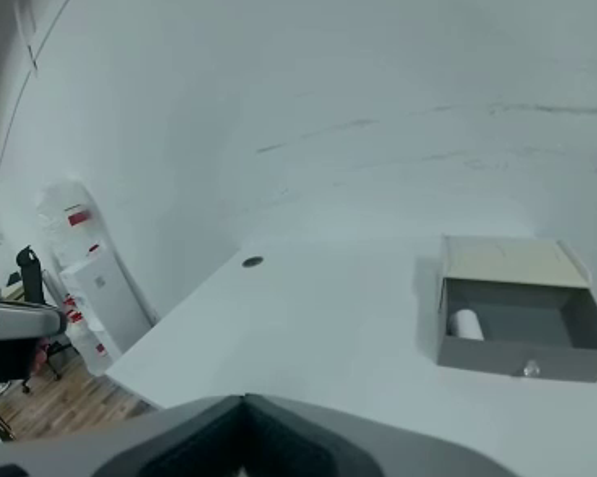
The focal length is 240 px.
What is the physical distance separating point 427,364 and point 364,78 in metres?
0.592

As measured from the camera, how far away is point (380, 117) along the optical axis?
1.885 ft

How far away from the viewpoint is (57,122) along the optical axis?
0.883 m

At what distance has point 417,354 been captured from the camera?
0.295 metres

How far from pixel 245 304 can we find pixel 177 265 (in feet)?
2.044

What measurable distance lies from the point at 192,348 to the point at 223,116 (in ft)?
2.111

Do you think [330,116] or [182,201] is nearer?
[330,116]

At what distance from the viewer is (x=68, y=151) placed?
3.060ft

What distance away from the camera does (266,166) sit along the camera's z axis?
2.332 ft

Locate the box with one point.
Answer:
[521, 312]

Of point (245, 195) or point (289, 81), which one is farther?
point (245, 195)

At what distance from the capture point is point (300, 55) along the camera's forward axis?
56.6cm

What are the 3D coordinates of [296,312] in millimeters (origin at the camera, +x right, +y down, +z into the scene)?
(-2, 135, 442)

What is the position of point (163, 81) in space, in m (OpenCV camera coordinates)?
(-0.419, -0.541, 0.684)

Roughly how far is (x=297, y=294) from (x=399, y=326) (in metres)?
0.216

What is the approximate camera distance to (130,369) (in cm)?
35.1

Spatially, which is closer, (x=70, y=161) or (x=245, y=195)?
(x=245, y=195)

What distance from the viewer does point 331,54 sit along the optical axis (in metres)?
0.545
